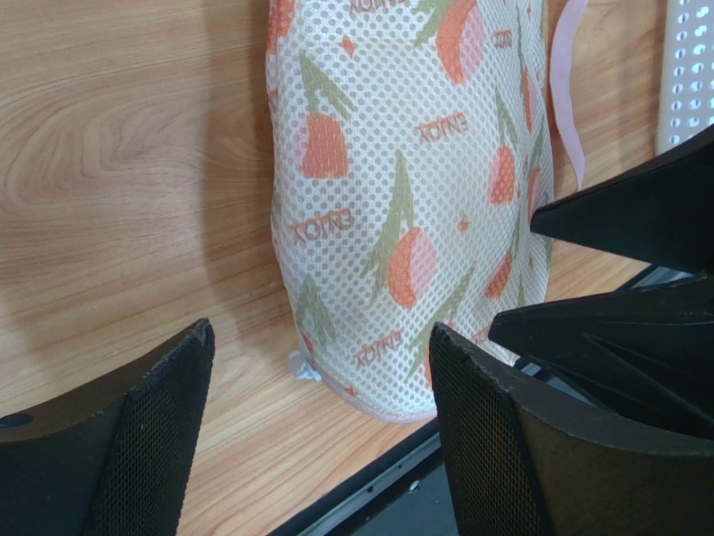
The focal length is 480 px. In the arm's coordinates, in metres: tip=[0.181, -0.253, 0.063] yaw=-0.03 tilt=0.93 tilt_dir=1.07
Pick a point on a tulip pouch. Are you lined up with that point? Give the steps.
Tulip pouch: pixel (406, 79)
Where the gripper would land, going straight down: (248, 308)
Error right in the picture ≈ 0.037 m
Error up in the picture ≈ 0.084 m
Picture right, in the arm's axes = (cos(yaw), sin(yaw)) = (cos(-0.03), sin(-0.03)) = (1.000, -0.030)
Picture up, in the arm's axes = (-sin(yaw), cos(yaw)) = (0.030, 1.000)
Move = error right × picture right + error up × picture up = 0.037 × (1.000, -0.030) + 0.084 × (0.030, 1.000) = (0.040, 0.083) m
Goal = tip + move = (0.181, -0.253) + (0.040, 0.083) = (0.221, -0.170) m
Distance to move = √(0.040² + 0.083²) = 0.092 m
Lined up (within 0.02 m)? 0.092 ≥ 0.02, so no
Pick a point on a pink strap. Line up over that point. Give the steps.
Pink strap: pixel (568, 24)
Where the gripper would land, going straight down: (248, 308)
Error right in the picture ≈ 0.198 m
Error up in the picture ≈ 0.155 m
Picture right, in the arm's axes = (cos(yaw), sin(yaw)) = (cos(-0.03), sin(-0.03)) = (1.000, -0.030)
Picture up, in the arm's axes = (-sin(yaw), cos(yaw)) = (0.030, 1.000)
Move = error right × picture right + error up × picture up = 0.198 × (1.000, -0.030) + 0.155 × (0.030, 1.000) = (0.203, 0.149) m
Goal = tip + move = (0.181, -0.253) + (0.203, 0.149) = (0.384, -0.104) m
Distance to move = √(0.203² + 0.149²) = 0.252 m
Lined up to begin with (within 0.02 m)? 0.252 ≥ 0.02, so no
